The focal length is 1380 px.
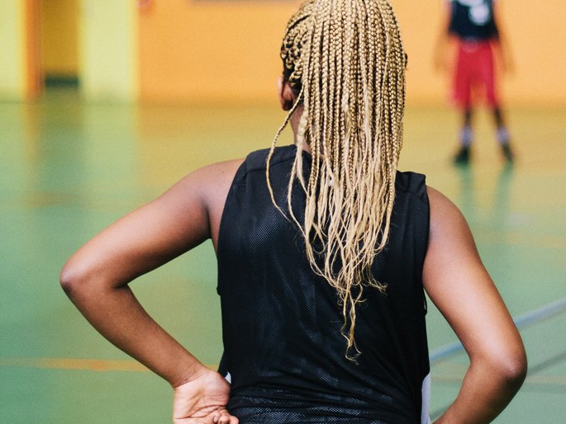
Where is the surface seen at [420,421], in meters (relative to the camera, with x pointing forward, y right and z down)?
(2.18, 0.22, 0.33)

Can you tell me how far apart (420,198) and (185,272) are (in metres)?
4.64

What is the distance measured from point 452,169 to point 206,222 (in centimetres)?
878

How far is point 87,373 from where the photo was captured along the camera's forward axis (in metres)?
4.82

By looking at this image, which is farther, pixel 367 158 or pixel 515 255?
pixel 515 255

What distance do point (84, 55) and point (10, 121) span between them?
14.5 feet

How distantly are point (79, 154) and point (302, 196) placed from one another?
10235 mm

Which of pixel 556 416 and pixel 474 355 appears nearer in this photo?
pixel 474 355

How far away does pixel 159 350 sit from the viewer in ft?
6.97

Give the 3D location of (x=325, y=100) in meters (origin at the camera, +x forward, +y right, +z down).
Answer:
(2.06, 0.06, -0.17)

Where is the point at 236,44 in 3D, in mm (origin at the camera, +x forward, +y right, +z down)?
(19107, -637, -2325)

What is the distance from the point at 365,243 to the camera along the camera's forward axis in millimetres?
2021

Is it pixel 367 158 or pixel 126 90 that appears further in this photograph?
pixel 126 90

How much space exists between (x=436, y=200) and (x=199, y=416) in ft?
1.60

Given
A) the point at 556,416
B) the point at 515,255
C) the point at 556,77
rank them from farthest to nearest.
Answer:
the point at 556,77, the point at 515,255, the point at 556,416

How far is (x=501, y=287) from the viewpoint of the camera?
6.22m

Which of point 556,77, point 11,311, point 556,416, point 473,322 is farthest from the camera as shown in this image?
point 556,77

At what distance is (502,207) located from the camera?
8654 millimetres

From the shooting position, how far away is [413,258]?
2.04m

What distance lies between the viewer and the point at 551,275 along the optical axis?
6462mm

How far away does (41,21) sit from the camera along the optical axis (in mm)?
26872

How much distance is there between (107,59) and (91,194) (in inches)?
421

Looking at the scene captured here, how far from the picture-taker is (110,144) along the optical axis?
13.0 m
